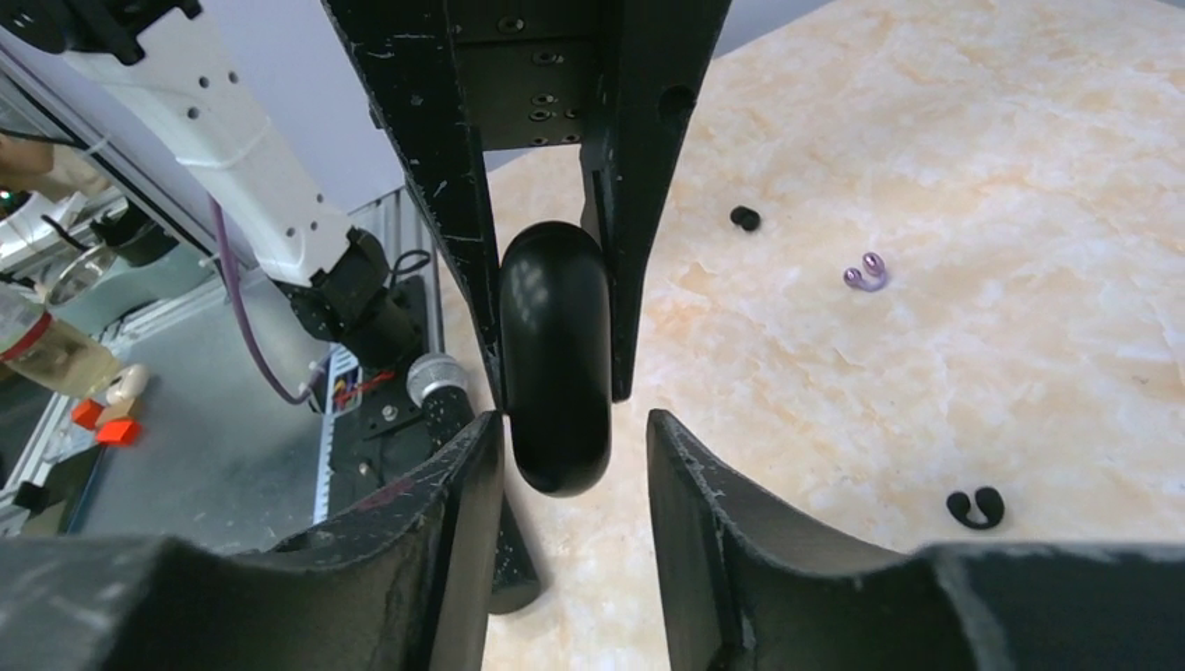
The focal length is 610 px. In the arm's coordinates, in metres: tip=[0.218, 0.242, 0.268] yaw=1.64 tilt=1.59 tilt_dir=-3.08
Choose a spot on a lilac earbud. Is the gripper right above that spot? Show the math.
Lilac earbud: pixel (874, 264)
Spot straight below the gripper: (576, 423)
Error right in the image ≈ 0.145 m
Error up in the image ≈ 0.254 m
Image right, in the arm's axes = (cos(yaw), sin(yaw)) = (cos(1.64), sin(1.64)) = (-0.069, 0.998)
Image up, in the arm's axes = (-sin(yaw), cos(yaw)) = (-0.998, -0.069)
Move = error right × image right + error up × image up = 0.145 × (-0.069, 0.998) + 0.254 × (-0.998, -0.069) = (-0.263, 0.127) m
Target = tip + move = (0.218, 0.242) + (-0.263, 0.127) = (-0.045, 0.369) m
Length of the move = √((-0.263)² + 0.127²) = 0.292 m
Lined up (within 0.02 m)? 0.292 ≥ 0.02, so no
